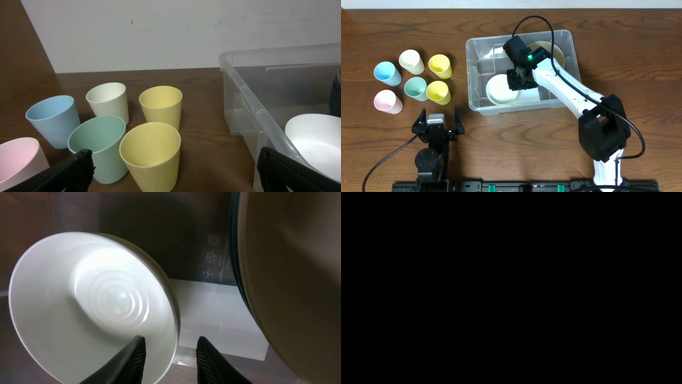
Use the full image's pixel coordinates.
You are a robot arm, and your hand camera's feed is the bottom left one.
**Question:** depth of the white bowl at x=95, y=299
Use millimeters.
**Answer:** Roughly 167 mm.

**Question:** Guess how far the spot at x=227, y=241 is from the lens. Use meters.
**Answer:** Roughly 0.149 m.

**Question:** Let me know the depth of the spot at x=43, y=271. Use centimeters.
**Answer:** Roughly 13.2 cm.

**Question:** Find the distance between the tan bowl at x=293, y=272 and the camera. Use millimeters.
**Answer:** Roughly 139 mm.

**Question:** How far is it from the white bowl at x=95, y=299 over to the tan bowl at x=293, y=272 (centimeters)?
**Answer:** Roughly 17.5 cm.

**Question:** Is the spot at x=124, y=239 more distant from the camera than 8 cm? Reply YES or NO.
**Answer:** YES.

